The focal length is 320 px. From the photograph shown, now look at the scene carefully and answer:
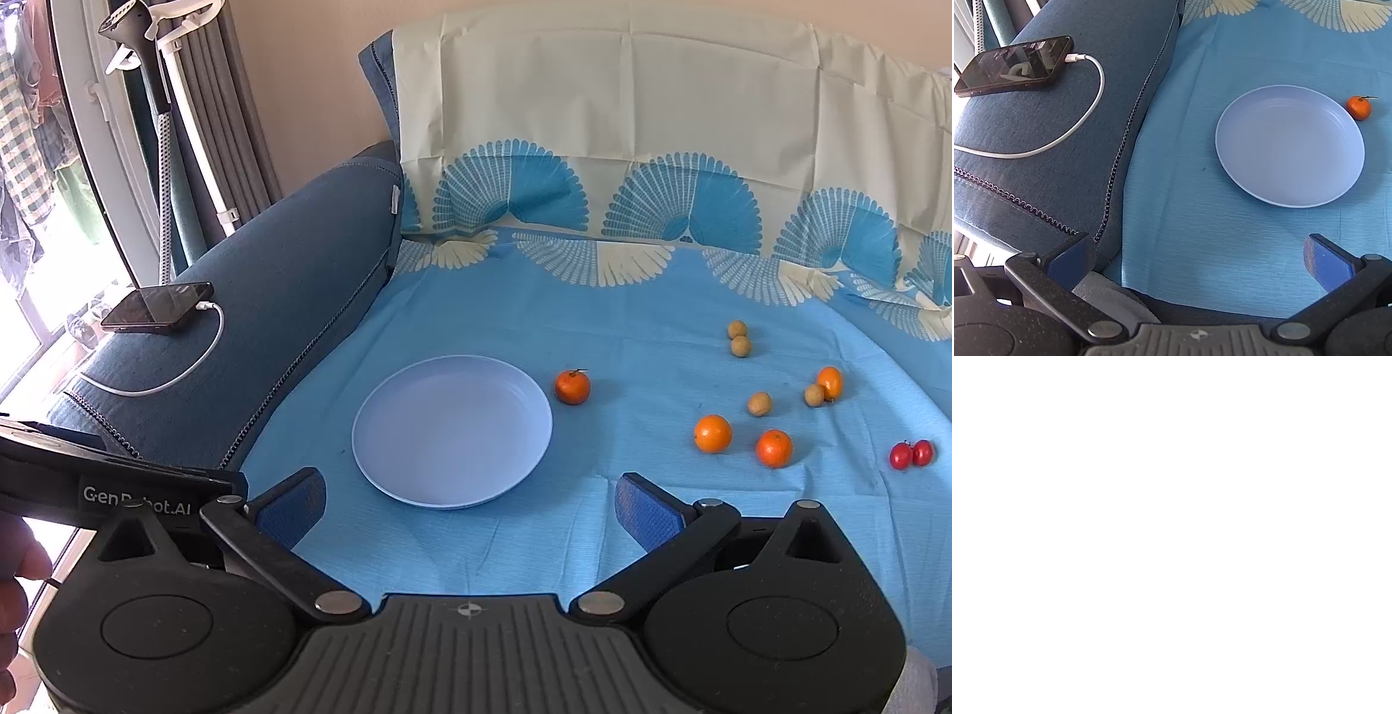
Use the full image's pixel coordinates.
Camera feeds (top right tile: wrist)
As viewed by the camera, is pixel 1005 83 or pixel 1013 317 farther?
pixel 1005 83

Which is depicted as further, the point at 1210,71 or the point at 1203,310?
the point at 1210,71

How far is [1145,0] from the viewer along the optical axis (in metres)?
0.453

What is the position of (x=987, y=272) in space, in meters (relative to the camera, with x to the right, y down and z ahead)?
(-0.062, 0.032, 0.091)

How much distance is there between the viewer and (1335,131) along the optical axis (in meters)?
0.393

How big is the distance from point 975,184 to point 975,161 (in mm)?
25

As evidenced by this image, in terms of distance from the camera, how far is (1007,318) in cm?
6.1

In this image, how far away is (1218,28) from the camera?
1.806 ft

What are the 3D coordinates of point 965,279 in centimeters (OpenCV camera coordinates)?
(-6.5, 3.2, 8.1)

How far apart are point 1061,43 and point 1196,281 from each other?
0.303m

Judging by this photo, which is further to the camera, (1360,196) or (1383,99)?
(1383,99)

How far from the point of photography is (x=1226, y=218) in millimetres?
369

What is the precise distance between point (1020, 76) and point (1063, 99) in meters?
0.057

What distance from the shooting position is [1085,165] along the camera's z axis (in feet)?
1.091

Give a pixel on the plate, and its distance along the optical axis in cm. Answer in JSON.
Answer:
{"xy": [1232, 146], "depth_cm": 40.5}

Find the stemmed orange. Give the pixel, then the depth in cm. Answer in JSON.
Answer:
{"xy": [1358, 106], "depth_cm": 39.8}

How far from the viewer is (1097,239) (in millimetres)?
334

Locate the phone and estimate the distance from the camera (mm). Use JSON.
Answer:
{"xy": [1013, 66], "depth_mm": 321}

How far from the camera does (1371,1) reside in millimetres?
532

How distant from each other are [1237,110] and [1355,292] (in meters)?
0.379
